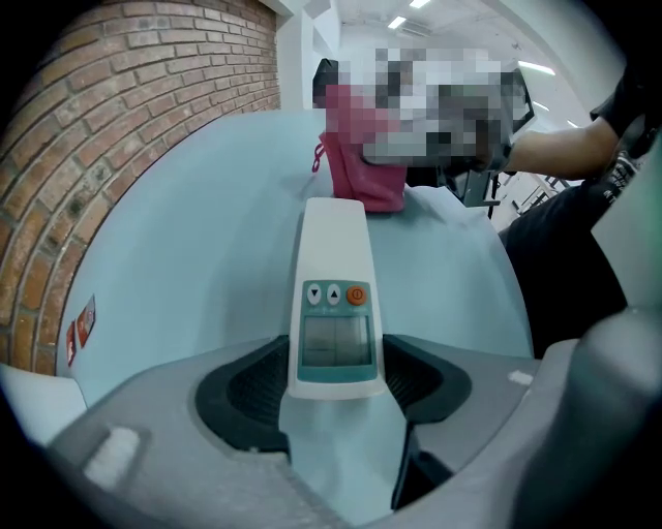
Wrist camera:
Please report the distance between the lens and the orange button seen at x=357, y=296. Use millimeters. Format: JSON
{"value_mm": 101}
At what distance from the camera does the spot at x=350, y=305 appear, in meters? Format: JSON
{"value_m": 0.098}
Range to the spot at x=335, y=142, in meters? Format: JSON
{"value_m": 0.121}
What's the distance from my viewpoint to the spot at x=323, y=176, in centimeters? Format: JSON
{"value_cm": 19.7}
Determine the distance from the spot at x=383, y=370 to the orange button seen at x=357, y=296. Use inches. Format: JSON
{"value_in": 2.0}
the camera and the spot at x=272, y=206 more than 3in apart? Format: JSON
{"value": true}
